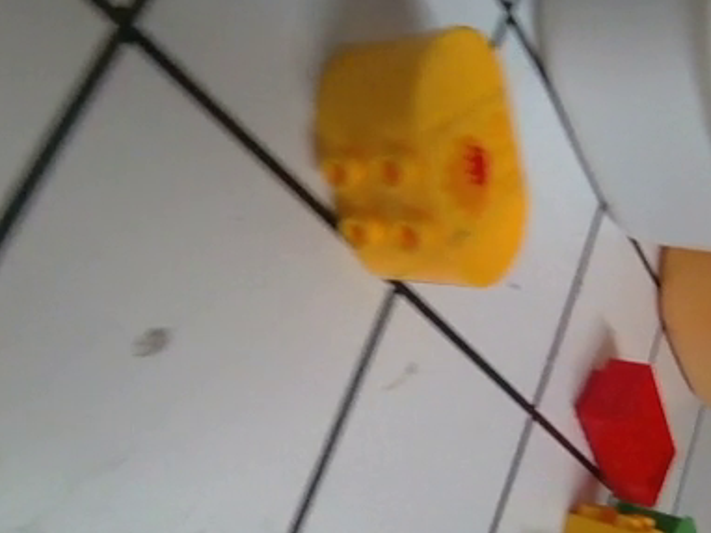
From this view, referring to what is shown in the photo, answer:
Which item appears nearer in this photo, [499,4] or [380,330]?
[380,330]

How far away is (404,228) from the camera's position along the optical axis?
17.2cm

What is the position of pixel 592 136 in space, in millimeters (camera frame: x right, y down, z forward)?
(85, -46, 266)

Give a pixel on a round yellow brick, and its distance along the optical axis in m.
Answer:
(423, 153), 0.163 m

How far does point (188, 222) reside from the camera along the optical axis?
155mm

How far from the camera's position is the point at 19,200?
129 millimetres

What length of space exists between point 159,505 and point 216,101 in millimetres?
86

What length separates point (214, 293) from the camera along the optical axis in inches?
6.34

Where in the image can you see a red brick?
(628, 429)

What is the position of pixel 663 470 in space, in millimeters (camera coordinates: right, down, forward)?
(138, 91, 320)

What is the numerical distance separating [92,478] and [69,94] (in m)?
0.072

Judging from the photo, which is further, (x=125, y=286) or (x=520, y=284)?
(x=520, y=284)

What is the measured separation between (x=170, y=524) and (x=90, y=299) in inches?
2.07

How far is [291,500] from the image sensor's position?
182mm

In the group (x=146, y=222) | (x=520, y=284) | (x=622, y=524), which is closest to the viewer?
(x=146, y=222)

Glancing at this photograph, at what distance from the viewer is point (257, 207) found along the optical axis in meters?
0.169

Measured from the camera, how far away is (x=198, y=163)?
15.6cm

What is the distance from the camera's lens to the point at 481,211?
180 millimetres

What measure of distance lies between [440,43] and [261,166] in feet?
0.157
